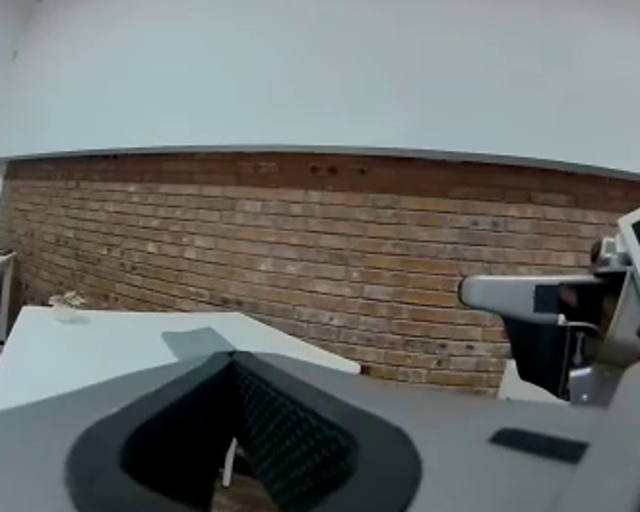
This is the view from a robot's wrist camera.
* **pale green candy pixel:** not in this picture
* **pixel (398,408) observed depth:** 8 cm
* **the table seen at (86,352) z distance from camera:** 50 cm
